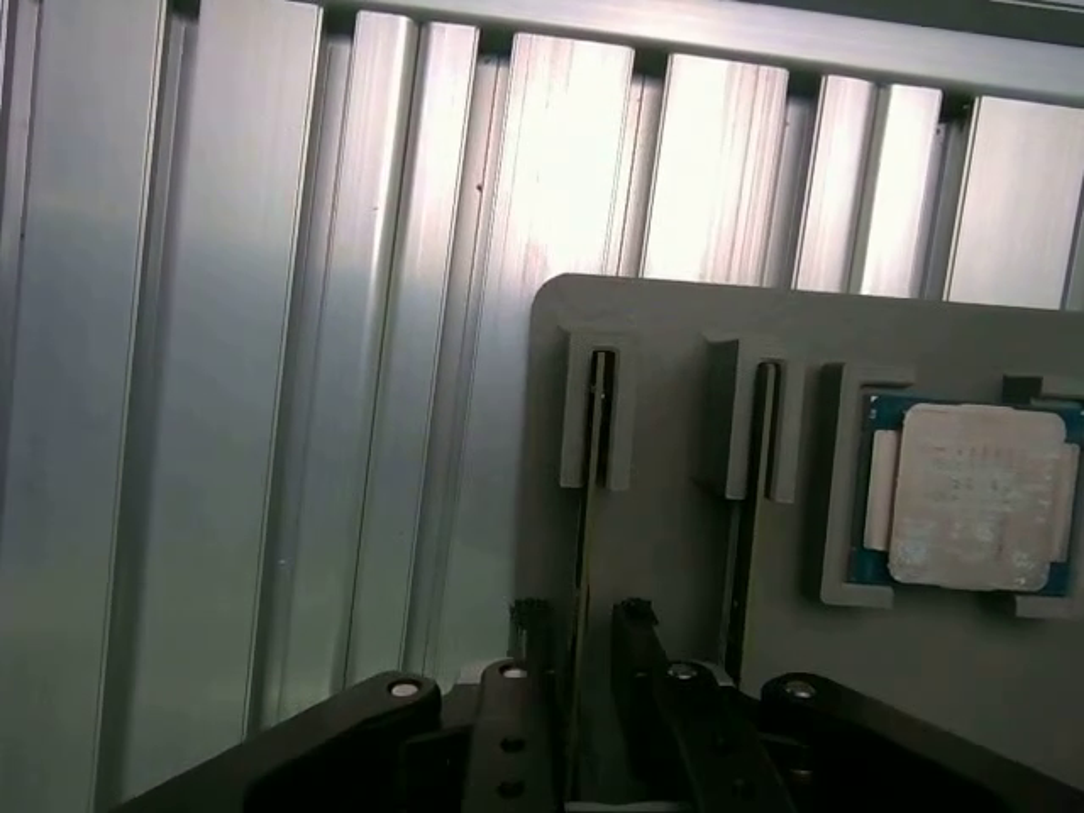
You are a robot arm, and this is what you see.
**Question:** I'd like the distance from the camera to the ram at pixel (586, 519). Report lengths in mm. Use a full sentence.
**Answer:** The range from the camera to the ram at pixel (586, 519) is 151 mm.

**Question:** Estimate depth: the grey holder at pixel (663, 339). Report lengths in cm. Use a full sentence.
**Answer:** The range from the camera to the grey holder at pixel (663, 339) is 16.6 cm.

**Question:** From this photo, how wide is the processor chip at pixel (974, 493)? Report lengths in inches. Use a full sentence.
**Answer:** The real width of the processor chip at pixel (974, 493) is roughly 1.9 in.

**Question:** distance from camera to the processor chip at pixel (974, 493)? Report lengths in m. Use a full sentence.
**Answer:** In camera coordinates, the processor chip at pixel (974, 493) has a depth of 0.153 m.

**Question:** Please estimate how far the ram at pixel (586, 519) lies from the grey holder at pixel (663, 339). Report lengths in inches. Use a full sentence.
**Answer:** The real-world distance between the ram at pixel (586, 519) and the grey holder at pixel (663, 339) is approximately 1.9 in.

